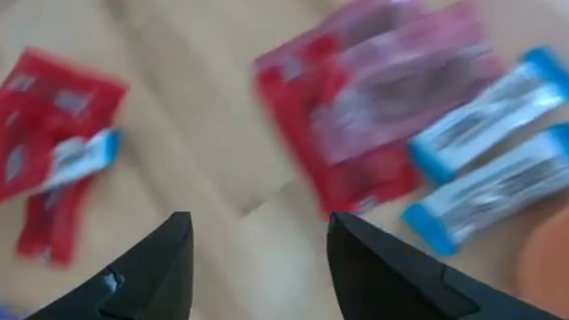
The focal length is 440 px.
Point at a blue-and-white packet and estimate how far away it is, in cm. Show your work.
Position in the image: (541, 85)
Edge pixels: (417, 162), (565, 67)
Size in pixels = sqrt((565 - 417)**2 + (162 - 67)**2) = 176 px
True size ~ 8.9 cm
Distance from the camera = focal length * true size / size in pixels = 440 * 8.9 / 176 = 22.2 cm
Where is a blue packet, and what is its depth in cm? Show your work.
Position in the image: (552, 164)
Edge pixels: (491, 162), (516, 211)
Size in pixels = sqrt((516 - 491)**2 + (211 - 162)**2) = 55 px
True size ~ 2.7 cm
Distance from the camera = focal length * true size / size in pixels = 440 * 2.7 / 55 = 21.6 cm
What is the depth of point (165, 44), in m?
0.32
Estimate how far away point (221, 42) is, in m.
0.31
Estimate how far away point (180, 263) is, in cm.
8.0
